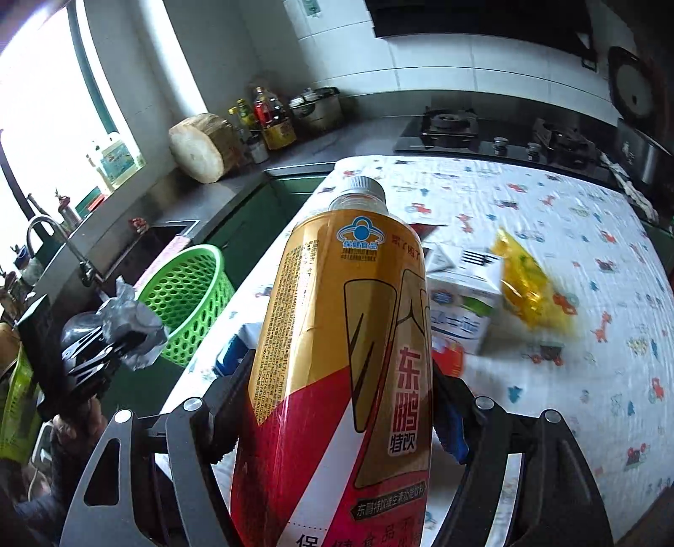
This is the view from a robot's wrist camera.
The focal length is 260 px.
i need the depth for the bottle at x=337, y=358
Answer in centimetres. Digits only.
7.6
What distance is the spot at x=198, y=278 from the camera at? Answer in centimetres. Digits only.
57.2
What depth would a depth sensor at the camera report for the spot at x=396, y=381? Answer in centimetres. Digits only.
7.7
Which of the spot at x=365, y=454 and the spot at x=280, y=290 is the camera farther from?
spot at x=280, y=290
How long would a straight line from the spot at x=198, y=278 to the bottle at x=337, y=358 be? Answer in centimetres. Digits only.
60.1
Please report the distance between the lens and the spot at x=423, y=309. Answer in centimetres. Digits only.
9.9
